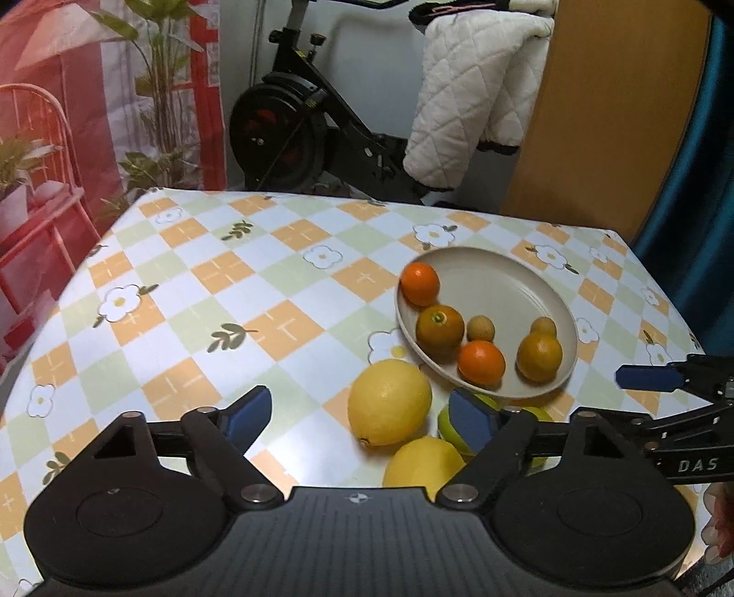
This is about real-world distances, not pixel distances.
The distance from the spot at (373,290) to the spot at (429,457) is 0.202 m.
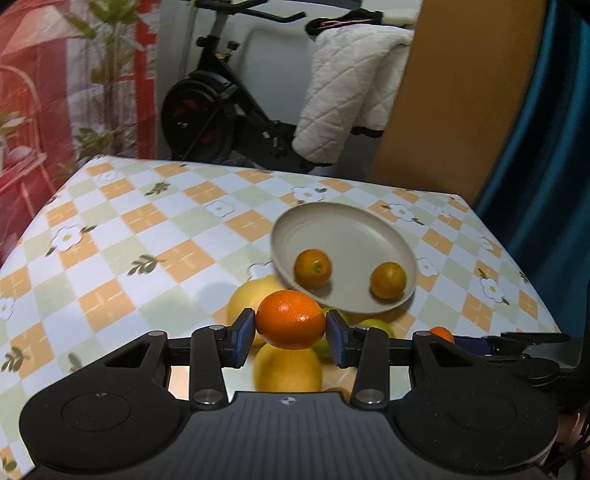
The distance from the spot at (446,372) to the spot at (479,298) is 0.380 m.
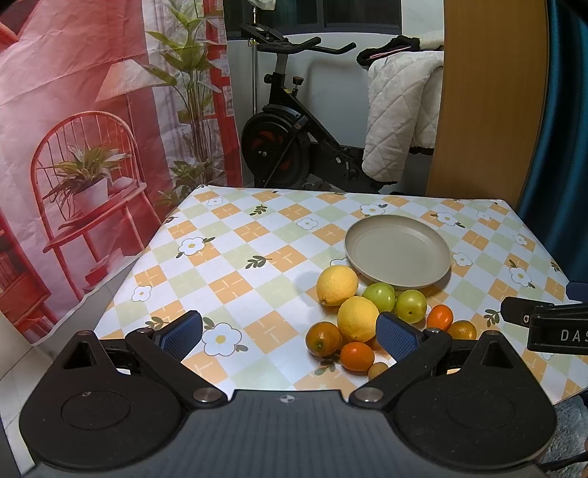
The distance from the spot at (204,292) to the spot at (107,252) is 0.690 m.
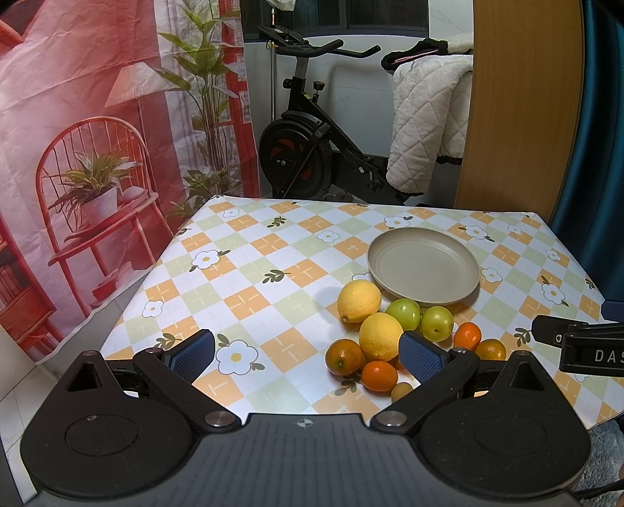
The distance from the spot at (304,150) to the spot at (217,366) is 1.220 m.
